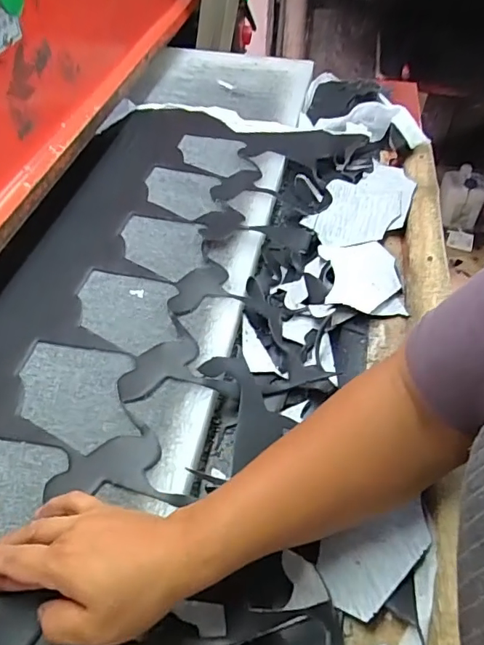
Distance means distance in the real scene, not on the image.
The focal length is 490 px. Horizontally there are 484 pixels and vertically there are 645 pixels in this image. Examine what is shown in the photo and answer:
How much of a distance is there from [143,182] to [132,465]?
1.415 ft

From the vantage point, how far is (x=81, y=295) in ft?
1.813

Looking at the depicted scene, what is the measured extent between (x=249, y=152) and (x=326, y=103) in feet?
0.864

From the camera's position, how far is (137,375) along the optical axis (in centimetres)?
48.4

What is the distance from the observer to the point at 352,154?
766 millimetres

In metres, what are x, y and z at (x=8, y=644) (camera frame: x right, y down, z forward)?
(-0.158, 0.217, 0.334)

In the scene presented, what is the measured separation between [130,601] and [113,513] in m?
0.074

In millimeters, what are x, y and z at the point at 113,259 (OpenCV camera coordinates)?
(-155, -76, 595)

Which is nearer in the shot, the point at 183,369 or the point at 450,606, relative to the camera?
the point at 450,606

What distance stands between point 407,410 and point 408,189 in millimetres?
423

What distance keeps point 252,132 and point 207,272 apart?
1.124 feet

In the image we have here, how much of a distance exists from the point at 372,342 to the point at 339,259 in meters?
0.122

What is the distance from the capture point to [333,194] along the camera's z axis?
0.676 meters

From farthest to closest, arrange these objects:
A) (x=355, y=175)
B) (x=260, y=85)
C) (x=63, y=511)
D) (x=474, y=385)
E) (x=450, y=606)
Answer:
(x=260, y=85) → (x=355, y=175) → (x=63, y=511) → (x=450, y=606) → (x=474, y=385)

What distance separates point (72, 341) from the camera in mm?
512

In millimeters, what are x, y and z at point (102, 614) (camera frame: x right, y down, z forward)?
(-85, 177, 300)

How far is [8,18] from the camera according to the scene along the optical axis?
499 millimetres

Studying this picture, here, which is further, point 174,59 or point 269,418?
point 174,59

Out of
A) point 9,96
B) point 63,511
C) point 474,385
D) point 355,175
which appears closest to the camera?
point 474,385

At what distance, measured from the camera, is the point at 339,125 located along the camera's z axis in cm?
79.7

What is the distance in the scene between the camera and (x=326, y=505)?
35.0 cm

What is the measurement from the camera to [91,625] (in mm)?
299

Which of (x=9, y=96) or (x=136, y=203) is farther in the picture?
(x=136, y=203)
